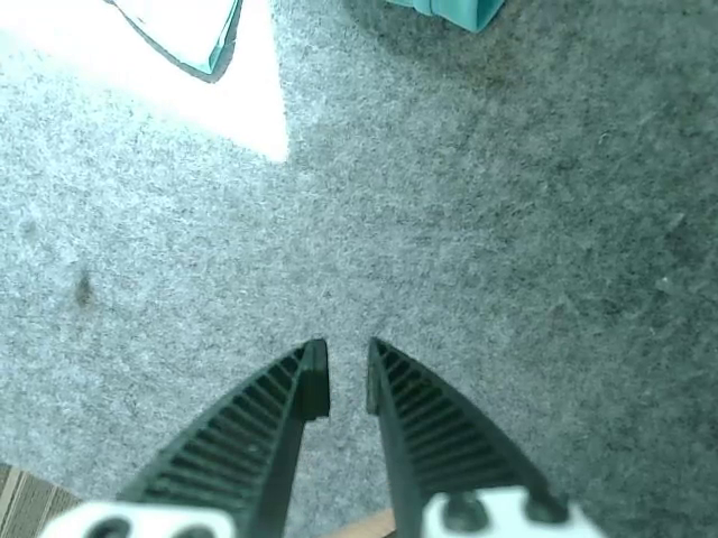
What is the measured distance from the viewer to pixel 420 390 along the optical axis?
0.113 meters

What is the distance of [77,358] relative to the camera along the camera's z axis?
0.816 feet

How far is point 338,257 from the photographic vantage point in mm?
229

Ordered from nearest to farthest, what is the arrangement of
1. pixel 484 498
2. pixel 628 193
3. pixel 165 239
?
pixel 484 498
pixel 628 193
pixel 165 239

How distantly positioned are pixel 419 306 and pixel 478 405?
5.2cm

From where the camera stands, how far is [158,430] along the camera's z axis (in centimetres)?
24.9

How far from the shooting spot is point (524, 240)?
0.722 ft

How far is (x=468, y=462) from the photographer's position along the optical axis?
0.087m

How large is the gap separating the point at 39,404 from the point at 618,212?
0.940ft

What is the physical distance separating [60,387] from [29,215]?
8.5cm

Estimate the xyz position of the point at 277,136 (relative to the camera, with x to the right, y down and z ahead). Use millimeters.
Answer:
(-35, -59, 225)

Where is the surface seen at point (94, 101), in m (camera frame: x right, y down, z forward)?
(-0.120, -0.077, 0.232)

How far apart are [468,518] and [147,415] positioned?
215 mm

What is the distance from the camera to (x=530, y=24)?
20.8cm

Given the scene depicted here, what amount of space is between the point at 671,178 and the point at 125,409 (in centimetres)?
26.9

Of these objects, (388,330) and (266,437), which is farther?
(388,330)

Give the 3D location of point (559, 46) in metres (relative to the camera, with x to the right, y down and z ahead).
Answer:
(0.083, -0.092, 0.208)

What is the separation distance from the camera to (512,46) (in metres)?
0.210

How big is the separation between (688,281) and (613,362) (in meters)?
0.046

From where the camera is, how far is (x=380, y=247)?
0.227 meters

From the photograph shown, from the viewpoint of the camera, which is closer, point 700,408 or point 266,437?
point 266,437

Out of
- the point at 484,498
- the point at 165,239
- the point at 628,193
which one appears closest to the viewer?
the point at 484,498

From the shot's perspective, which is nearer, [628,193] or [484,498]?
[484,498]
